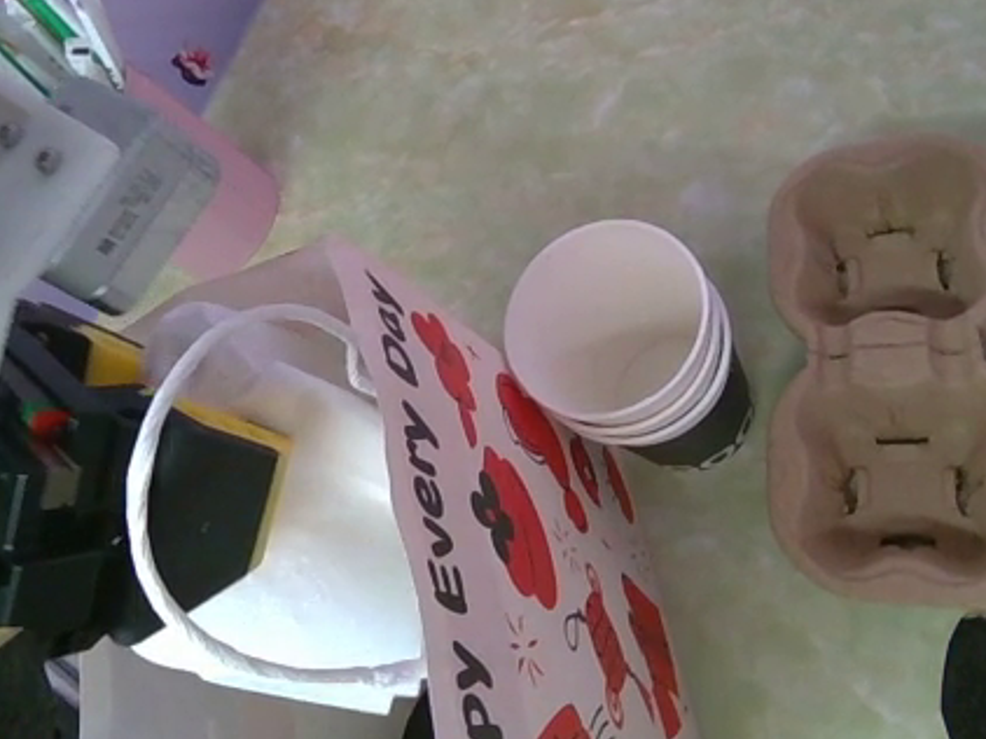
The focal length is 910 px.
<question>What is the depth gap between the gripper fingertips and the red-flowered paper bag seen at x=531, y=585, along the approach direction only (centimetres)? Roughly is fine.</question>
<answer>Along the tool axis, the red-flowered paper bag seen at x=531, y=585 sits beyond the tool tip by 16 cm.</answer>
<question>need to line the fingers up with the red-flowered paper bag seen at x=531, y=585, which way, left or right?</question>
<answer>With the gripper as reference, the red-flowered paper bag seen at x=531, y=585 sits to the right.</answer>
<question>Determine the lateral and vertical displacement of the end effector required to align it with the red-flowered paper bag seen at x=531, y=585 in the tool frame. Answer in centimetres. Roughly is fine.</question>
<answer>Aligning the claw with the red-flowered paper bag seen at x=531, y=585 in the gripper's own frame takes 2 cm right and 14 cm down.</answer>
